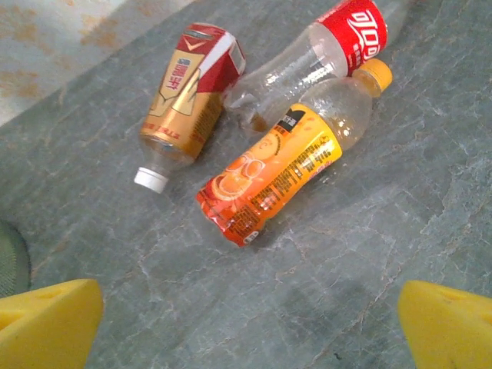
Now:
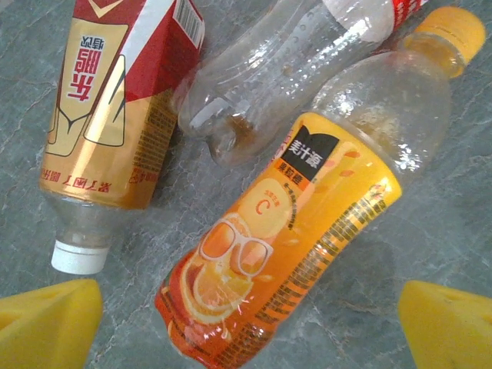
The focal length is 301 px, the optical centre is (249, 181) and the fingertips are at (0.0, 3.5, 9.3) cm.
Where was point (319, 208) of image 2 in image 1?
[292, 145]
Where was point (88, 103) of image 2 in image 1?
[176, 91]
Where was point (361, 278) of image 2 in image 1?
[321, 212]
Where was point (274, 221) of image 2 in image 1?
[267, 152]
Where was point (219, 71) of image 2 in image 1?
[250, 79]
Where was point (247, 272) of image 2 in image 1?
[249, 175]
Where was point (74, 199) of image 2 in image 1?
[159, 139]
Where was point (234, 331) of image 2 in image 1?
[238, 207]
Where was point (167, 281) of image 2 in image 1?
[204, 186]
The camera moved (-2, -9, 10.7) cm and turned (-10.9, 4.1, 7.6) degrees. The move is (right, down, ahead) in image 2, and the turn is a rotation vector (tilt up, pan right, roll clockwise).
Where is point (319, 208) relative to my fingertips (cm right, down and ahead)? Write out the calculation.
In image 1: (292, 145)
Lens distortion: small
Without the rotation = (292, 145) rotated by (10.9, -4.1, -7.6) degrees = (262, 81)
Disparity in y = 81 − 208 = -127 px
Pixels from centre = 81 − 181 = -100 px
Depth = (focal length × move down − pixels from centre × move ahead) / disparity = (301 × (-9) − (-100) × 10.7) / (-127) = (-2709 − (-1070)) / (-127) = -1639 / (-127) = 12.9 cm
Right of the camera = (x − centre x) × depth / focal length = (319 − 249) × 12.9 / 301 = 3.0 cm
Down from the camera = (y − centre y) × depth / focal length = (208 − 181) × 12.9 / 301 = 1.2 cm
Offset = (right, down, depth) − fingertips = (3.0, 1.2, 12.9) − (0.0, 3.5, 9.3) = (3.0, -2.3, 3.6) cm
If I closed now, would that point be between the fingertips? no
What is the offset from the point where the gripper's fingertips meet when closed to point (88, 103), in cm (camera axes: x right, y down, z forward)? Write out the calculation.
In image 1: (176, 91)
Lens distortion: small
Without the rotation = (176, 91) rotated by (10.9, -4.1, -7.6) degrees = (129, 35)
Disparity in y = 35 − 103 = -68 px
Pixels from centre = 35 − 181 = -146 px
Depth = (focal length × move down − pixels from centre × move ahead) / disparity = (301 × (-9) − (-146) × 10.7) / (-68) = (-2709 − (-1562.2)) / (-68) = -1146.8 / (-68) = 16.9 cm
Right of the camera = (x − centre x) × depth / focal length = (88 − 249) × 16.9 / 301 = -9.0 cm
Down from the camera = (y − centre y) × depth / focal length = (103 − 181) × 16.9 / 301 = -4.4 cm
Offset = (right, down, depth) − fingertips = (-9.0, -4.4, 16.9) − (0.0, 3.5, 9.3) = (-9.0, -7.9, 7.6) cm
If I closed now, would that point be between the fingertips? no
